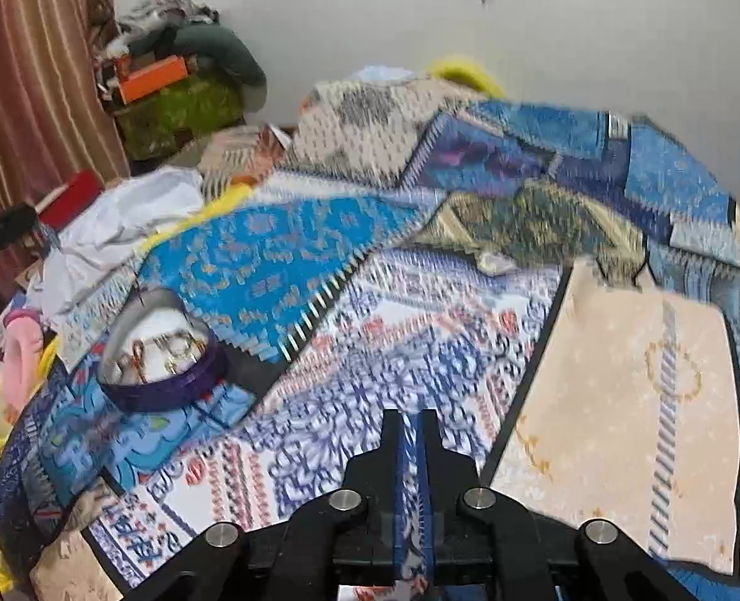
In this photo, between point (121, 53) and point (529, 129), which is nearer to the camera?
point (529, 129)

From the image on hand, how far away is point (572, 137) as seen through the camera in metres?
0.60

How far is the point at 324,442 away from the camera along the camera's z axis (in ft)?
0.60

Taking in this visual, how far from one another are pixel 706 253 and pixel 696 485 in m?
0.37

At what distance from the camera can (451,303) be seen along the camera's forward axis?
0.28 metres

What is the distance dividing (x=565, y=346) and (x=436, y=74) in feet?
4.41

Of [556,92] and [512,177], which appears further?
[556,92]

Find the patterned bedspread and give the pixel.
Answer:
(427,313)

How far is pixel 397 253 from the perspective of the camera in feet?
1.11

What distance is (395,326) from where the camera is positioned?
0.28m

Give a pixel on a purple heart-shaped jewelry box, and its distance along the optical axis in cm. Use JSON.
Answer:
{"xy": [161, 361], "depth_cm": 26.2}

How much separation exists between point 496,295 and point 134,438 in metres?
0.28

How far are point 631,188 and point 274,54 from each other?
5.079 ft

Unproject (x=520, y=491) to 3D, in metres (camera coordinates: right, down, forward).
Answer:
(0.070, 0.090, 0.158)

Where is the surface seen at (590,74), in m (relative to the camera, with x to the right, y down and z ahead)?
(0.728, -0.795, 1.016)

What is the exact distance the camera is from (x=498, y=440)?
0.18 meters

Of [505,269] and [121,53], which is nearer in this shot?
[505,269]

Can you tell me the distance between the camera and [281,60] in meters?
1.45

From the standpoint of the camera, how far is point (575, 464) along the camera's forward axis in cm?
17.1
